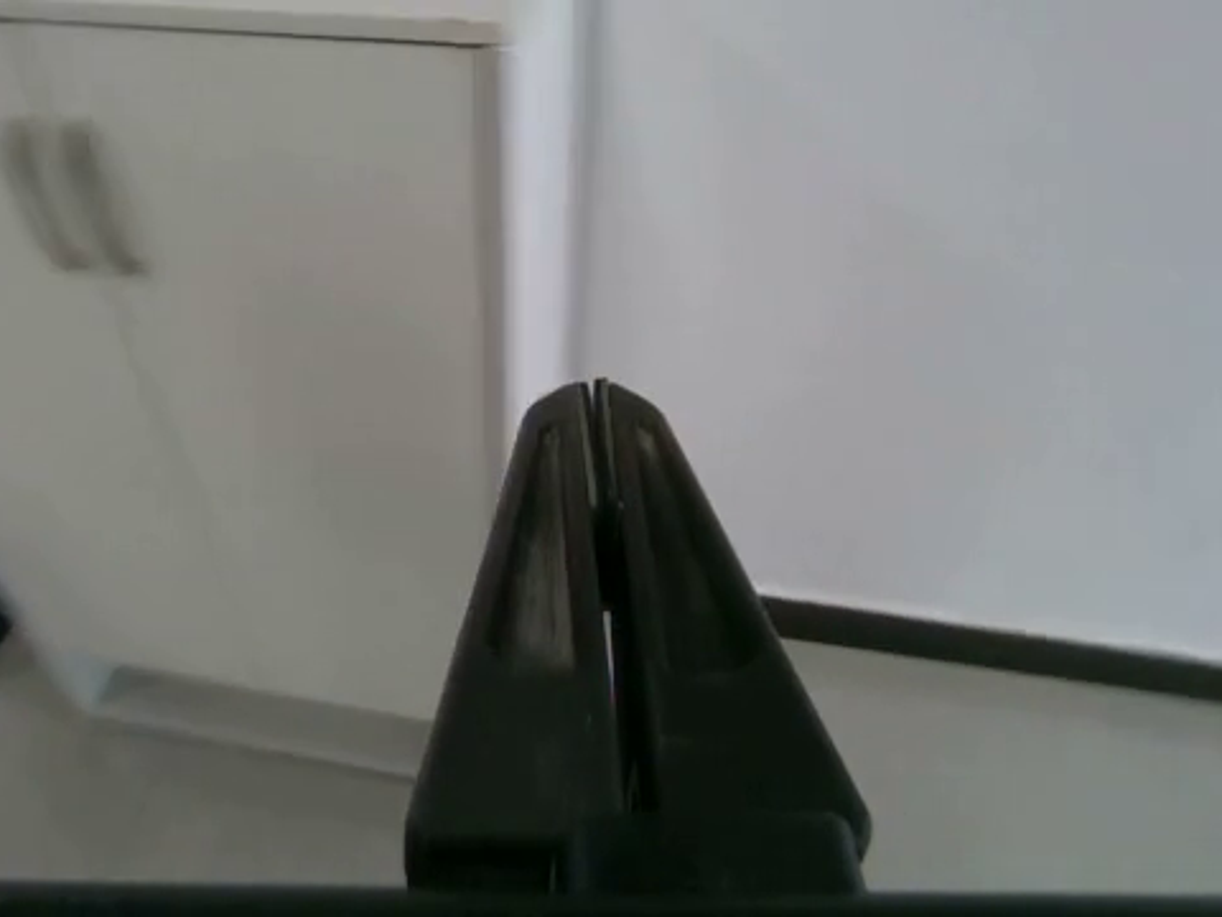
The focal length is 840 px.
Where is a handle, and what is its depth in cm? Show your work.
Pixel: (19, 151)
Endpoints: (9, 120), (64, 268)
Size in the image = sqrt((64 - 9)^2 + (268 - 120)^2) = 158 px
Physical size: about 10.8 cm
Distance = focal length * physical size / size in the image = 840 * 10.8 / 158 = 57.4 cm
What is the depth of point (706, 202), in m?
0.73
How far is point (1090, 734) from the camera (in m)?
0.98
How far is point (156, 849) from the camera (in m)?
0.96
